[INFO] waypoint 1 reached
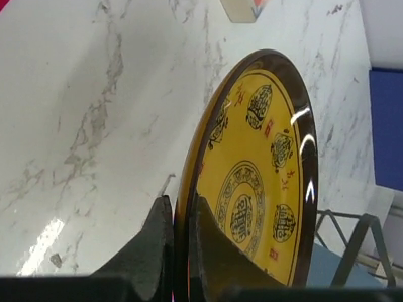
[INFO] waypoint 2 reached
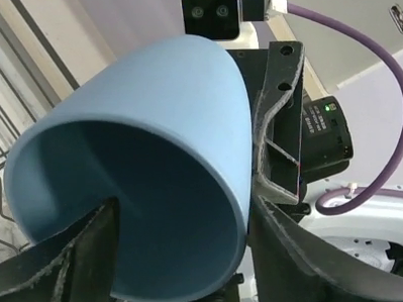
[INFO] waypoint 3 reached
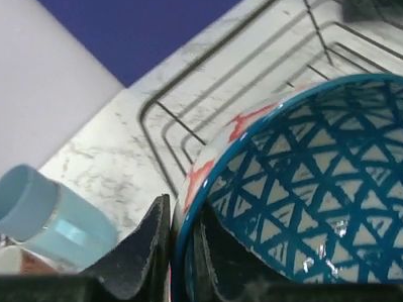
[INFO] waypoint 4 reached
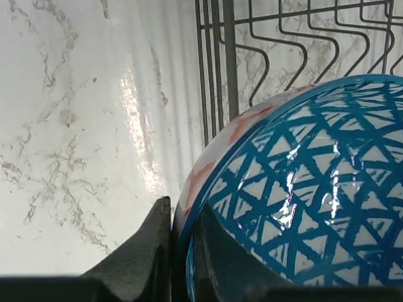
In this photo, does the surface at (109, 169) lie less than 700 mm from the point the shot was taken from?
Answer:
Yes
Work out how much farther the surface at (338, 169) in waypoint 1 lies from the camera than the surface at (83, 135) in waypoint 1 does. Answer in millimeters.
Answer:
362
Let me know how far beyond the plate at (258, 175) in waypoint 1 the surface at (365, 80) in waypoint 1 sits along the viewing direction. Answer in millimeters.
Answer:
389
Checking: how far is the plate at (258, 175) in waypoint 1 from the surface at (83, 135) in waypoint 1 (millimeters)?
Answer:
100
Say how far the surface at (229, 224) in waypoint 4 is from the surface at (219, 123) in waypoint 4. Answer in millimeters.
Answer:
218
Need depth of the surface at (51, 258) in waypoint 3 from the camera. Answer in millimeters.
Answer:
451
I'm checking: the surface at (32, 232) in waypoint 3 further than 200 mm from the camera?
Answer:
Yes
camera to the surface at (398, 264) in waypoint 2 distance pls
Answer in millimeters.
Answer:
462
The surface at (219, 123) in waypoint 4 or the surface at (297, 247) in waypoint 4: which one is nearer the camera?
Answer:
surface at (297, 247) in waypoint 4
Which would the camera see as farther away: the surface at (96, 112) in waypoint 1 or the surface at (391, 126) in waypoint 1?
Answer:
surface at (391, 126) in waypoint 1
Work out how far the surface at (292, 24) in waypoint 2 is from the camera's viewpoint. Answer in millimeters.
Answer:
540
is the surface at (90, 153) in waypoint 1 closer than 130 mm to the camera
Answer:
No
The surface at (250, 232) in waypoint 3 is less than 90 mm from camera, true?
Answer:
No
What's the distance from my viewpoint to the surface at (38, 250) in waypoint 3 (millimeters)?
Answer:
433
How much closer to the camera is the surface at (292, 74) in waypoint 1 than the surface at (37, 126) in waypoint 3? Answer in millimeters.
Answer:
485
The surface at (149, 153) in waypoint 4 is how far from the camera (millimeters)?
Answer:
355
